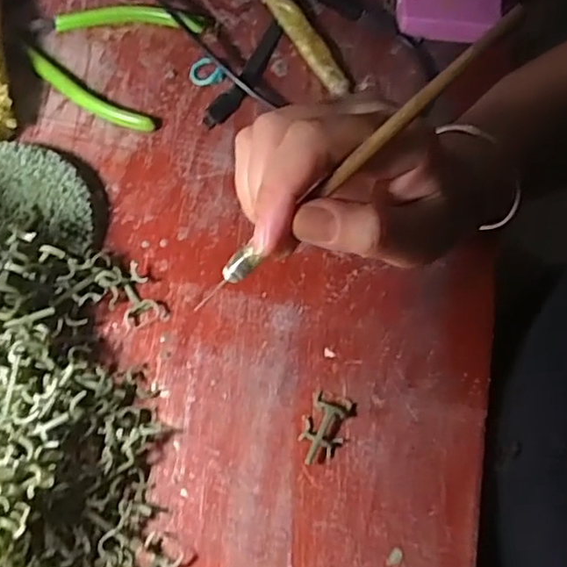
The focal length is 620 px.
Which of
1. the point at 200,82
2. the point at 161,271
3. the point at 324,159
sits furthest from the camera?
the point at 200,82

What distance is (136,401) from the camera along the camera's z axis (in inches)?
13.53

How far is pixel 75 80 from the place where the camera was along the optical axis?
0.411 meters

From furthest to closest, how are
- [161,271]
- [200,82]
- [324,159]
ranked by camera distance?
[200,82] > [161,271] > [324,159]

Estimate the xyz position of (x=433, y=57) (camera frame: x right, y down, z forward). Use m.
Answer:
(0.106, -0.161, 0.445)

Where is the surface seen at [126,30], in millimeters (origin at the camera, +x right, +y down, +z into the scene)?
(-111, -179, 431)

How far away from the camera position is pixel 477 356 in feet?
1.221

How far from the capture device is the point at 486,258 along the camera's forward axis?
386 millimetres

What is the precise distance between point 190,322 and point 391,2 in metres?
0.280

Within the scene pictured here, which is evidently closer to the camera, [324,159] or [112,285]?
[324,159]

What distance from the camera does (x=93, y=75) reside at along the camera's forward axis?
0.418 metres

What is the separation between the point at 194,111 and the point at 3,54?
0.410 feet

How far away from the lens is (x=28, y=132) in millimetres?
395

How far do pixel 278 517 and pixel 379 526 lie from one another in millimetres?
54

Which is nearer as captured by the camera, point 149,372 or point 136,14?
point 149,372

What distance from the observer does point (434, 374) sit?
14.47 inches

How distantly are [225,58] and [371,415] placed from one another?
260mm

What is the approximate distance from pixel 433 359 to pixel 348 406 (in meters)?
0.059

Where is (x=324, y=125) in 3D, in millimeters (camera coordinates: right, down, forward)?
(15, -58, 228)

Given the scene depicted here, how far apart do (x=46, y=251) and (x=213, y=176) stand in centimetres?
12.3

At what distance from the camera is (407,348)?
37.1 centimetres

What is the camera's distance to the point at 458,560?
1.097ft
